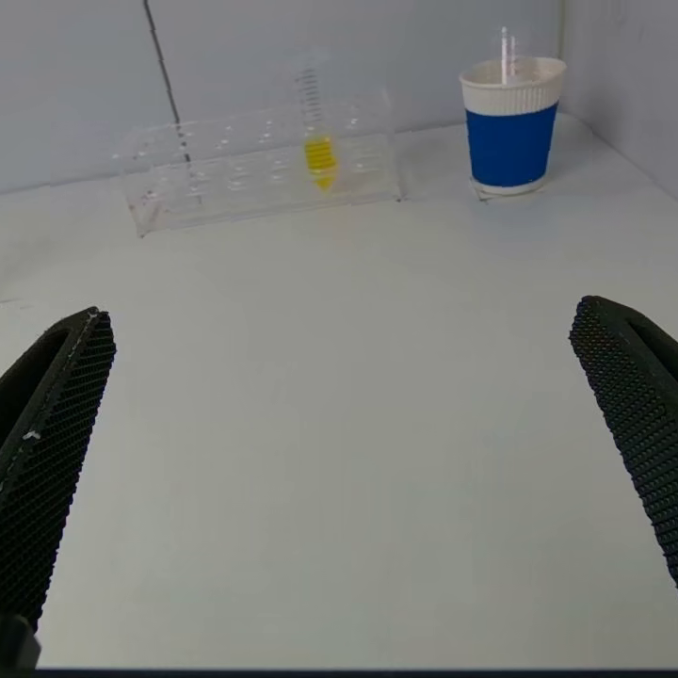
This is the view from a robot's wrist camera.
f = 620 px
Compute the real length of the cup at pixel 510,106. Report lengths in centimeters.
10.2
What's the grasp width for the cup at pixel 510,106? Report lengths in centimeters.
6.2
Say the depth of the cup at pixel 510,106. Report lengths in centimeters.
45.0
